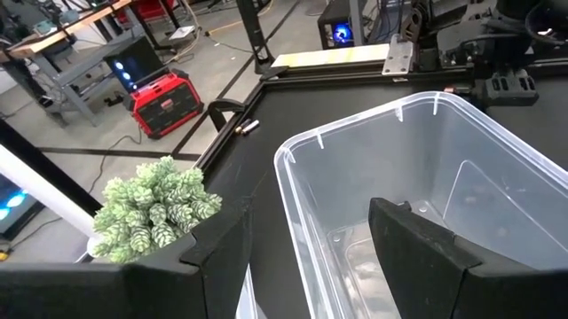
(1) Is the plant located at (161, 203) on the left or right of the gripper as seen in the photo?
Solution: left
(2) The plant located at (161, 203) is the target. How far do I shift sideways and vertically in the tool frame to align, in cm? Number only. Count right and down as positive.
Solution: [-16.0, 10.6]
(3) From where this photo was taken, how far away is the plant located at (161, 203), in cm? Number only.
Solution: 33.9
